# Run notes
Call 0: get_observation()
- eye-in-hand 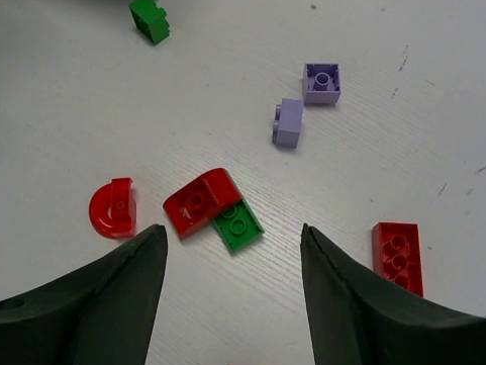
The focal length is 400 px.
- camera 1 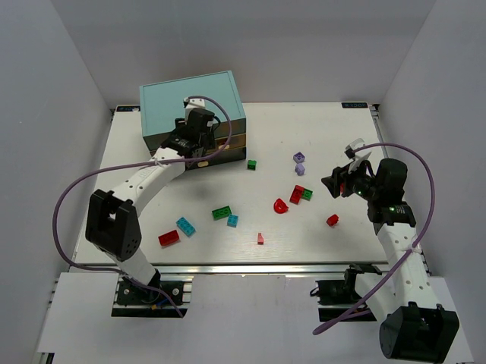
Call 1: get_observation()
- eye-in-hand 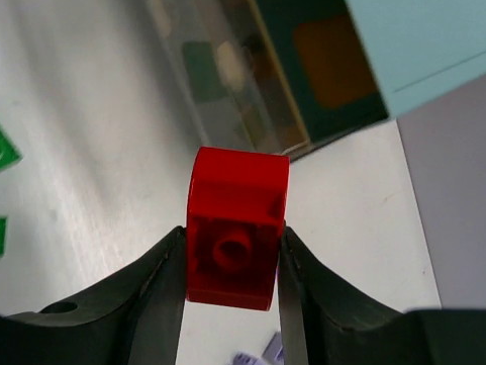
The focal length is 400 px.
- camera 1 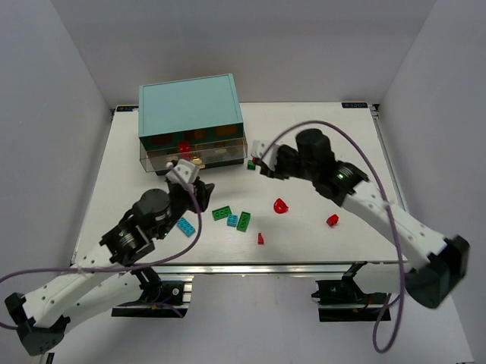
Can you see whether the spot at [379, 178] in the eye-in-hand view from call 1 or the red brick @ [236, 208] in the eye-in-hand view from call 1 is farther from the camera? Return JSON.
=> {"result": "spot at [379, 178] in the eye-in-hand view from call 1"}
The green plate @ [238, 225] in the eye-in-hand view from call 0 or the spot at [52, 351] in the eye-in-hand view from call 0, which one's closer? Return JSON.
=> {"result": "spot at [52, 351] in the eye-in-hand view from call 0"}
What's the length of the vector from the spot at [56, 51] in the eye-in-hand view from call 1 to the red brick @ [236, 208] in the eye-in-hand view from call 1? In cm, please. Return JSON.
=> {"result_cm": 32.3}
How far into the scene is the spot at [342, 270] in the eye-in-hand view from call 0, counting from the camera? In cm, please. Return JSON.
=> {"result_cm": 9.9}
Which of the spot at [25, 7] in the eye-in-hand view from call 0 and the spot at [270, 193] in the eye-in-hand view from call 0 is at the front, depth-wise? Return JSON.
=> {"result": "spot at [270, 193] in the eye-in-hand view from call 0"}
